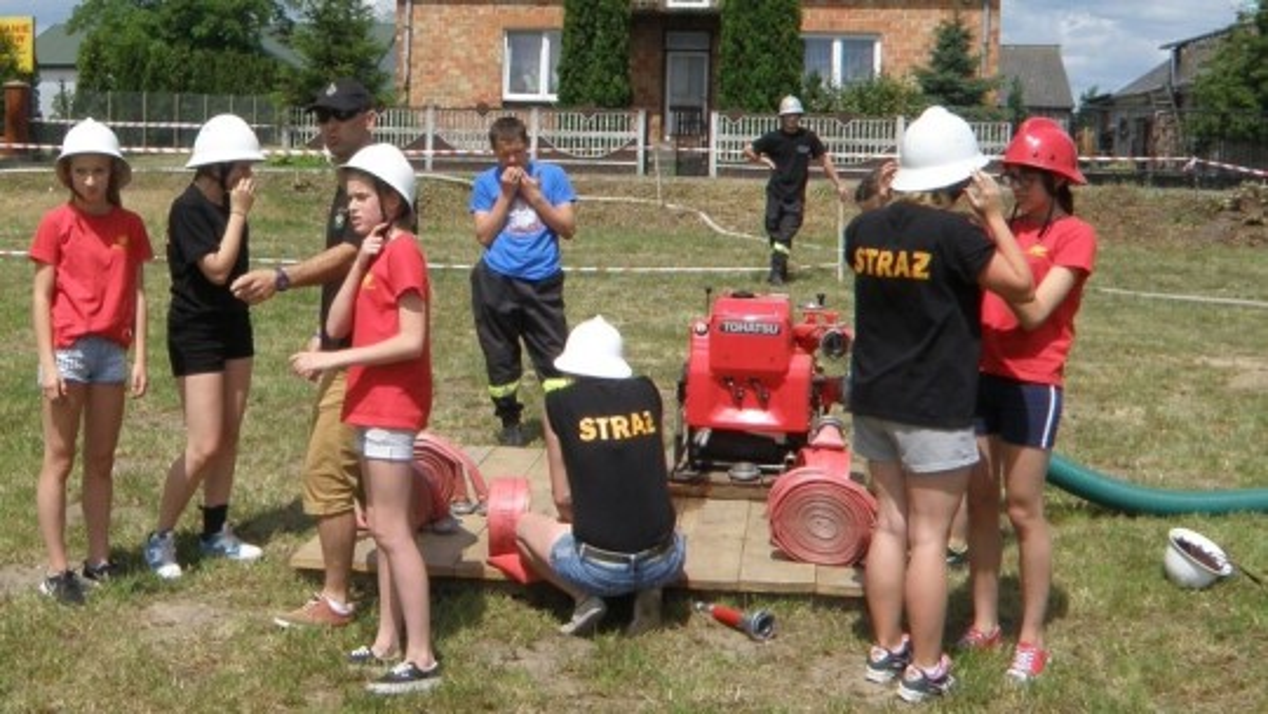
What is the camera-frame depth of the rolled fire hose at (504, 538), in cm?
582.8
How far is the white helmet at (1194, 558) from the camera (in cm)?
593.8
